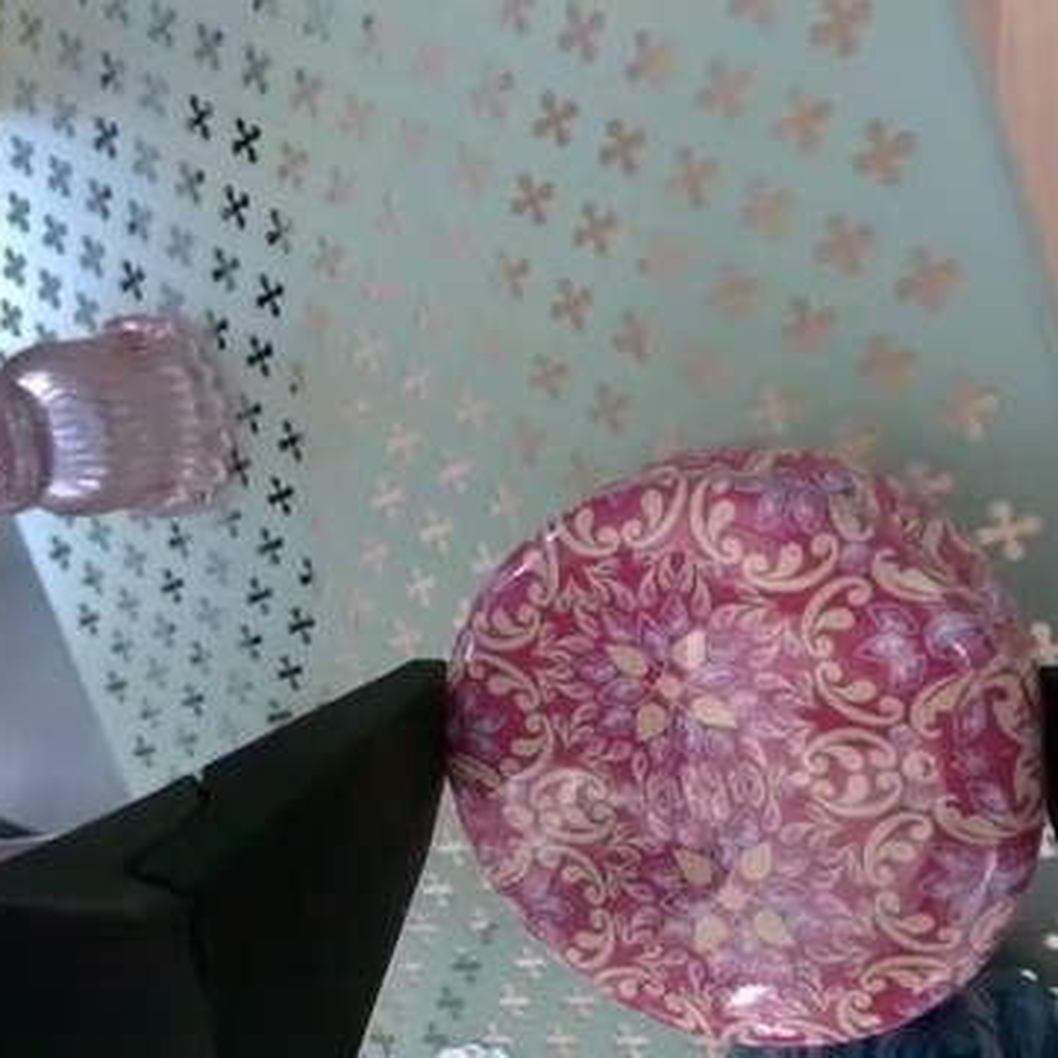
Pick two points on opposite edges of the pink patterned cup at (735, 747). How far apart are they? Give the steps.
Real size ≈ 6.1 cm
Opposite edges: (451, 747), (1041, 747)
Size in the image = 1041 − 451 = 590 px
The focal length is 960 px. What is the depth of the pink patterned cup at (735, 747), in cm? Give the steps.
Depth = focal length × real size / size in the image = 960 × 6.1 / 590 = 9.9 cm
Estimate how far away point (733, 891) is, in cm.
10.1
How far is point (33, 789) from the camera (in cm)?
220.7
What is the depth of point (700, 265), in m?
0.138
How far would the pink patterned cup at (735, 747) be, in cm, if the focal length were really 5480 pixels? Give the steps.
Depth = focal length × real size / size in the image = 5480 × 6.1 / 590 = 56.7 cm
